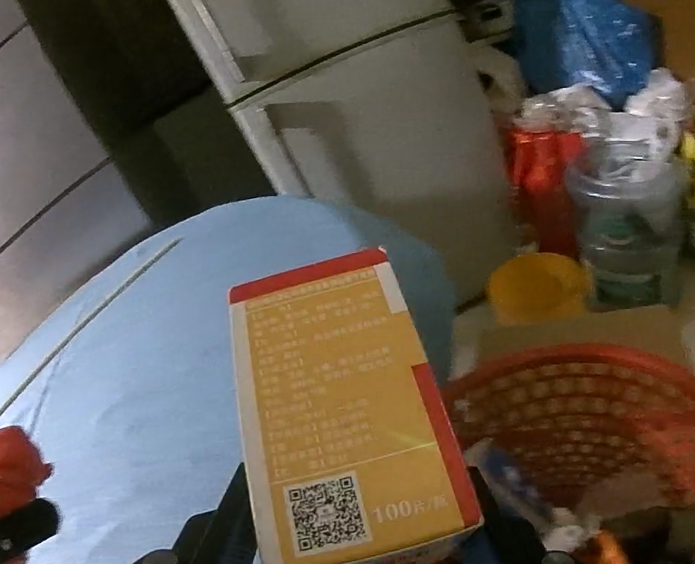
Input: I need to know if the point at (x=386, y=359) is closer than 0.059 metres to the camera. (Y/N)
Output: N
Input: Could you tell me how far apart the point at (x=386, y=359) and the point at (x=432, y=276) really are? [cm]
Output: 29.1 centimetres
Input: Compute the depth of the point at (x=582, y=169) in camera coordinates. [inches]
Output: 33.8 inches
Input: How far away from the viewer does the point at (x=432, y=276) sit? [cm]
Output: 38.7 centimetres
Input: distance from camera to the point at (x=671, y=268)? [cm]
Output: 80.2 centimetres
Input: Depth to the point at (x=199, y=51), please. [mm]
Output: 768 millimetres
